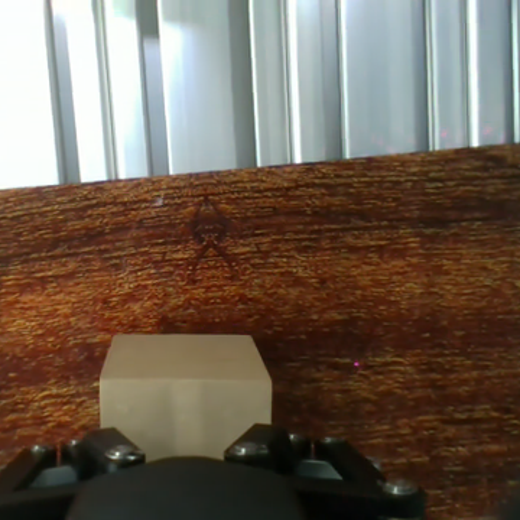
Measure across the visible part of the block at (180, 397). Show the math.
Actual size ≈ 5.1 cm
Edges: (100, 397), (272, 397)
Size in pixels = 272 − 100 = 172 px
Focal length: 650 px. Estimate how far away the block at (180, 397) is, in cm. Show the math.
Distance from the camera = focal length × actual size / size in pixels = 650 × 5.1 / 172 = 19.3 cm
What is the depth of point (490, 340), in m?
0.30
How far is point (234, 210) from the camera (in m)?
0.29
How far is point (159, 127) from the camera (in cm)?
29.1
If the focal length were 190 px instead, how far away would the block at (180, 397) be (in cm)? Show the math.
Distance from the camera = focal length × actual size / size in pixels = 190 × 5.1 / 172 = 5.6 cm
